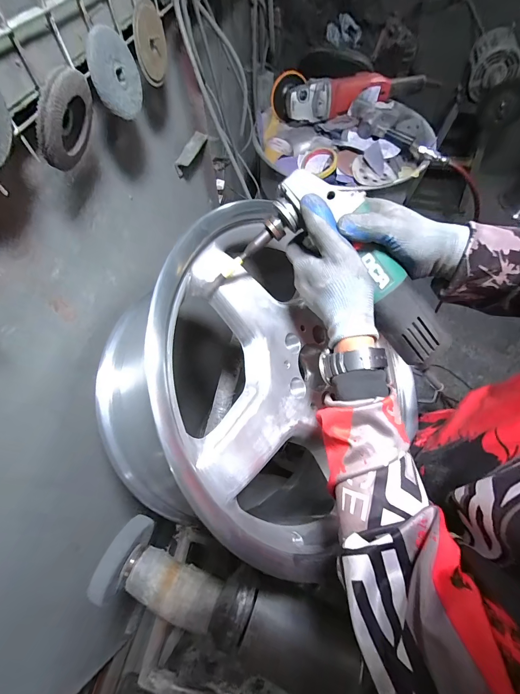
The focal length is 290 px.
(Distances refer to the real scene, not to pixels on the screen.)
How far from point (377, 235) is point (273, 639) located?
1.723 feet

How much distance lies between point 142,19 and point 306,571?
0.714 metres

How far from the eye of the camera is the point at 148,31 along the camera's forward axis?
400 mm

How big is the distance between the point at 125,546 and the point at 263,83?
1.298 m

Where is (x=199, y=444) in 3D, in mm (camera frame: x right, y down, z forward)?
(-67, 108, 319)

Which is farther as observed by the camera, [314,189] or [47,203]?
[47,203]

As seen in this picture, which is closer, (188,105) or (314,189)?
(314,189)

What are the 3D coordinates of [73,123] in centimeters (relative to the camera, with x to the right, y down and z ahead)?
(-21.3, -25.4, 32.9)

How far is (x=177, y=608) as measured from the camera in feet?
1.341

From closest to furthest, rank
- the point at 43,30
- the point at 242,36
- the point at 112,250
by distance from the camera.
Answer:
1. the point at 43,30
2. the point at 112,250
3. the point at 242,36

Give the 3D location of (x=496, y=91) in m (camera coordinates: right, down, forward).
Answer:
(0.911, -0.982, 1.111)

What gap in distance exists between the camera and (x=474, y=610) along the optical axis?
0.157 m

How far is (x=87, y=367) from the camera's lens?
20.58 inches

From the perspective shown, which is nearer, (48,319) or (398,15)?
(48,319)

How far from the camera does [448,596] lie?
17.9cm

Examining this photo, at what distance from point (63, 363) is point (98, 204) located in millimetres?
264

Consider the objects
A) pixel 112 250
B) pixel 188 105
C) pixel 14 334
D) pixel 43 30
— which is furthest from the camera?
pixel 188 105

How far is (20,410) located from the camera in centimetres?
41.3

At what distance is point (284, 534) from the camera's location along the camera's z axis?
35.5 cm

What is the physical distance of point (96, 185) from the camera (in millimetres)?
452

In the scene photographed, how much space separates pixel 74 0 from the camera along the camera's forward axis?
1.023ft

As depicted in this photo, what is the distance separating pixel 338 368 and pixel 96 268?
0.439 m

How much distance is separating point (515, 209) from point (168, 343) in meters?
2.205
